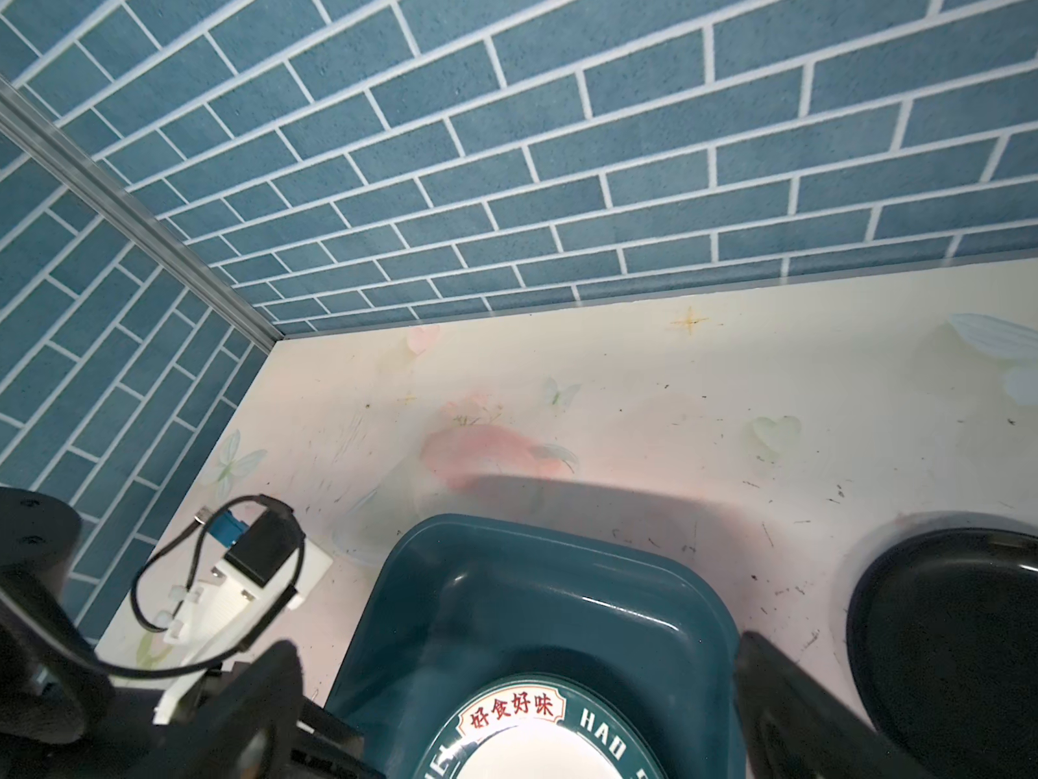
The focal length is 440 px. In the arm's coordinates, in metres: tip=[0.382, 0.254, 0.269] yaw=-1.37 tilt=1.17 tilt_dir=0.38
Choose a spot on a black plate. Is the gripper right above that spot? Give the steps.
Black plate: at (985, 615)
Spot straight below the gripper: (663, 735)
Offset right in the picture ≈ 0.192 m
Offset up in the picture ≈ 0.047 m
Picture right, in the arm's axes = (cos(yaw), sin(yaw)) = (cos(-1.37), sin(-1.37)) = (0.199, -0.980)
Picture up, in the arm's axes = (-sin(yaw), cos(yaw)) = (0.980, 0.199)
Move = offset right × picture right + offset up × picture up = 0.192 × (0.199, -0.980) + 0.047 × (0.980, 0.199) = (0.084, -0.179) m
New position = tip + move = (0.382, 0.254) + (0.084, -0.179) = (0.466, 0.075) m
Distance to move = √(0.084² + (-0.179)²) = 0.198 m
Lined up (within 0.02 m)? 0.198 ≥ 0.02, so no
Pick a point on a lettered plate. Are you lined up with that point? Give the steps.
Lettered plate: at (535, 728)
Spot straight below the gripper: (663, 735)
Offset right in the picture ≈ -0.075 m
Offset up in the picture ≈ 0.004 m
Picture right, in the arm's axes = (cos(yaw), sin(yaw)) = (cos(-1.37), sin(-1.37)) = (0.199, -0.980)
Picture up, in the arm's axes = (-sin(yaw), cos(yaw)) = (0.980, 0.199)
Move = offset right × picture right + offset up × picture up = -0.075 × (0.199, -0.980) + 0.004 × (0.980, 0.199) = (-0.011, 0.074) m
New position = tip + move = (0.382, 0.254) + (-0.011, 0.074) = (0.371, 0.328) m
Distance to move = √((-0.011)² + 0.074²) = 0.075 m
Lined up (within 0.02 m)? 0.075 ≥ 0.02, so no
